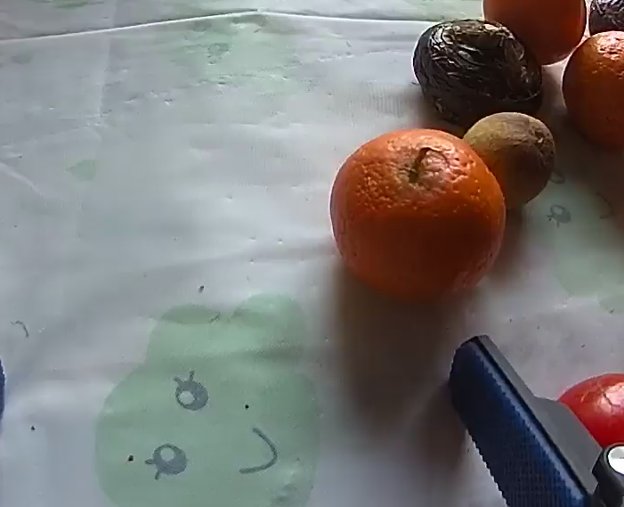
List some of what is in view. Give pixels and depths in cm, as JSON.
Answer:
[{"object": "rough mandarin", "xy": [418, 213], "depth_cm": 10.6}, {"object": "red tomato", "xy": [617, 415], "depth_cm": 10.0}]

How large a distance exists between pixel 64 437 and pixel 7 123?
0.095m

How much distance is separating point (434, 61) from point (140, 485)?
13.3 centimetres

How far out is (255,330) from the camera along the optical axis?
0.393 feet

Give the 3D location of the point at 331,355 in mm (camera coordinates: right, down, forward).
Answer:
(5, 22, 119)

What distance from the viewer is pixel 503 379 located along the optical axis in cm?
9.9

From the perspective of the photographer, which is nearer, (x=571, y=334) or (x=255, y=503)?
(x=255, y=503)

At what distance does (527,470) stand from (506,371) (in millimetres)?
21

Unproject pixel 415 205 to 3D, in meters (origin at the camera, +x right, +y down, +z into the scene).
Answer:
(0.020, -0.009, 0.106)

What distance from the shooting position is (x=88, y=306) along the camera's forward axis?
0.117 metres

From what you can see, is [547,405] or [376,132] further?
[376,132]

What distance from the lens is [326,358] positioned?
4.67 inches

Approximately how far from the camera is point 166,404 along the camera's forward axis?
109 millimetres

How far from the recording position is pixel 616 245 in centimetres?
14.4

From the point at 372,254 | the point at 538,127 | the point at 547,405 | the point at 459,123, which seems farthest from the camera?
the point at 459,123

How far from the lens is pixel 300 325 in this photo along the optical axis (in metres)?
0.121

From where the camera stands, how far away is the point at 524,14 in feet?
0.510

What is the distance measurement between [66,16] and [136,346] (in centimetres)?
12.7
